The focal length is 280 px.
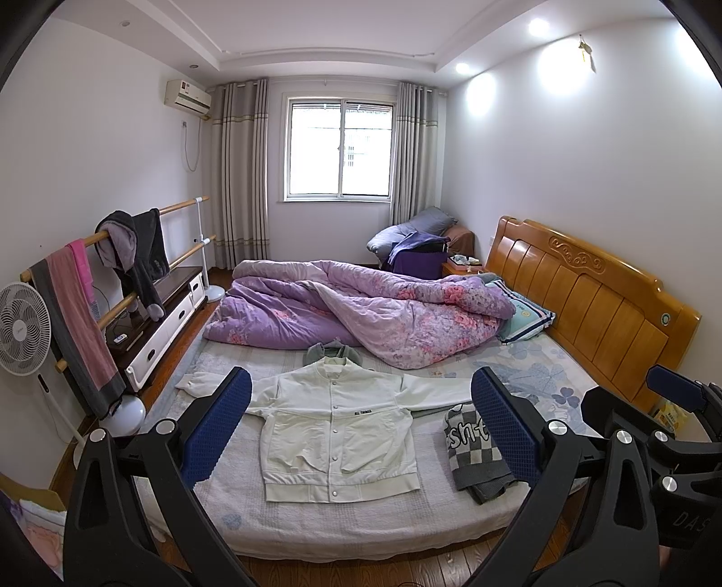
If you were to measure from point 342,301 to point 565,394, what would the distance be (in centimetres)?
121.6

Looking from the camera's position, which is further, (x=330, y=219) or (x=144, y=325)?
(x=330, y=219)

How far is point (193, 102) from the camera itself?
214.6 centimetres

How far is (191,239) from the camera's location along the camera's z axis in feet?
8.984

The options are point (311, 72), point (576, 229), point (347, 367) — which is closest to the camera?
point (347, 367)

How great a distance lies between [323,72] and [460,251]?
9.286ft

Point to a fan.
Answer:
[23, 330]

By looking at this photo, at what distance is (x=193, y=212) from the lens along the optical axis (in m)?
2.693

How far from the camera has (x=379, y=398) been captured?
101.0cm

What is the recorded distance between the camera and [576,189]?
1316 mm

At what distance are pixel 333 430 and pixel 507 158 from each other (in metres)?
2.522

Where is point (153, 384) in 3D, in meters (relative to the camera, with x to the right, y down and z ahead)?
(-1.496, 0.676, 1.473)

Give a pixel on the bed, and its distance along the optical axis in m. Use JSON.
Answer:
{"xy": [361, 519], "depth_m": 0.560}

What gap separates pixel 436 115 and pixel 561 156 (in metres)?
2.354

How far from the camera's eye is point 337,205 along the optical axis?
3.514m

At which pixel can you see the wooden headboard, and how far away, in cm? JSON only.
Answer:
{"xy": [596, 289], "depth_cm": 110.1}

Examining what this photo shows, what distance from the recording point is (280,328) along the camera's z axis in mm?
1294

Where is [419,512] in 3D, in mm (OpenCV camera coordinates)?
(165, 632, 581)

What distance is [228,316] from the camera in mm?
1333

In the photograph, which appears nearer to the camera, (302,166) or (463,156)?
(463,156)
